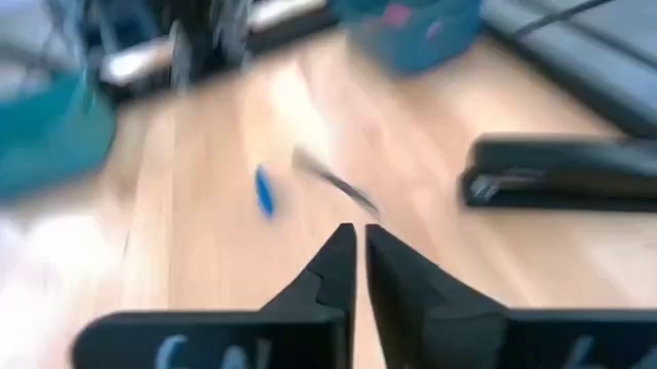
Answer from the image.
The 3D distance between the surface at column 544, row 297 and the surface at column 653, row 323 comes to 23.8cm.
The camera is separated from the surface at column 181, row 95 by 51.7cm.
The segment joining the surface at column 550, row 129 and the surface at column 181, row 95 has a length of 49.4cm.
Of the surface at column 605, row 117 and the surface at column 330, row 283, the one sitting further away is the surface at column 605, row 117.
The camera sees the surface at column 653, row 323 at a depth of 3.4cm.
The distance from the camera to the surface at column 507, row 160 is 24.5cm.
From the surface at column 507, row 160 to the surface at column 605, row 117 it is 14.5cm.
The surface at column 544, row 297 is at a depth of 23.0cm.
